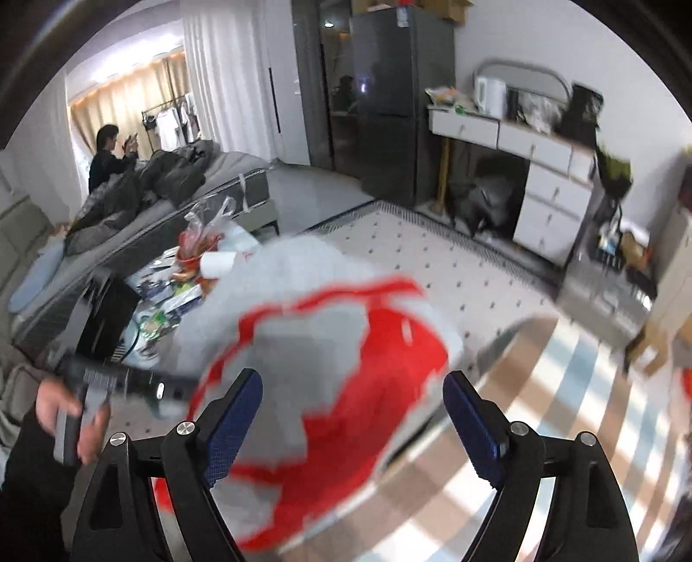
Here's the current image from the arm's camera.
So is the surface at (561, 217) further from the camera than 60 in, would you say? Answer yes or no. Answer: No
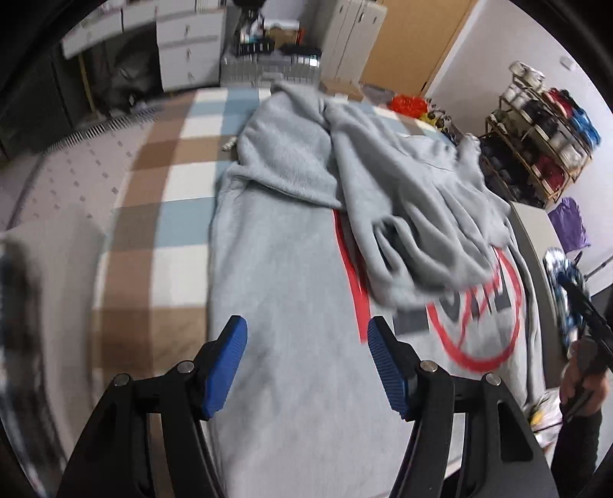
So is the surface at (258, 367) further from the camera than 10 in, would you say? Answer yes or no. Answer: No
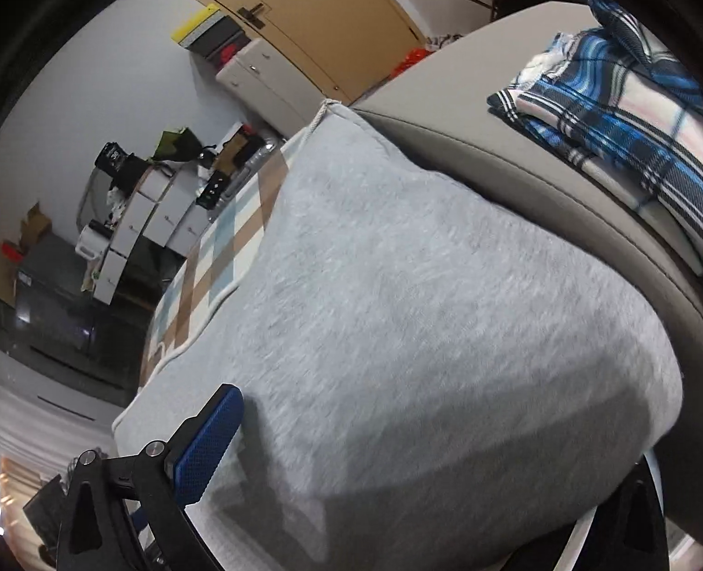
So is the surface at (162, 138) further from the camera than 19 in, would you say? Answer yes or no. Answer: Yes
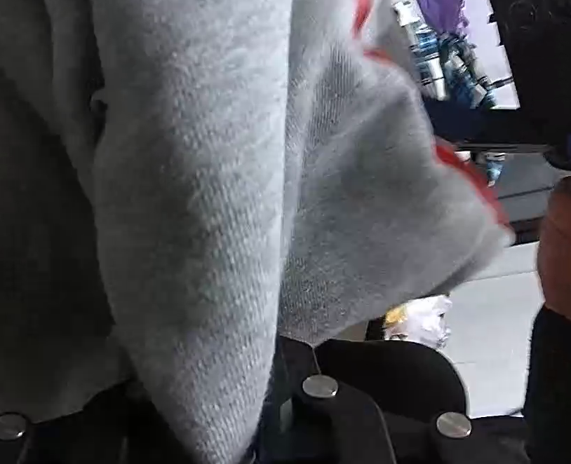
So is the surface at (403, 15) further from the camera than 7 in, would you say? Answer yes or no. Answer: Yes
